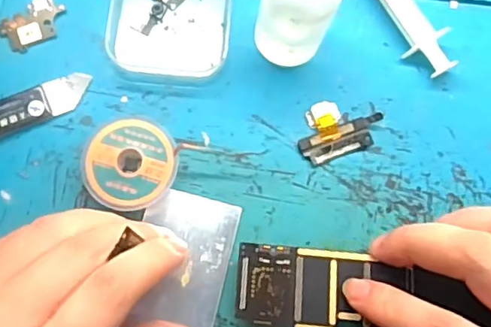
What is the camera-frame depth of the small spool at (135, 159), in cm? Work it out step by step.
Edge pixels: (82, 165), (177, 165)
Actual size across the line of sight ~ 4.6 cm
Apparent size = 177 - 82 = 95 px
Focal length ~ 550 px
Depth = focal length * actual size / apparent size = 550 * 4.6 / 95 = 26.6 cm
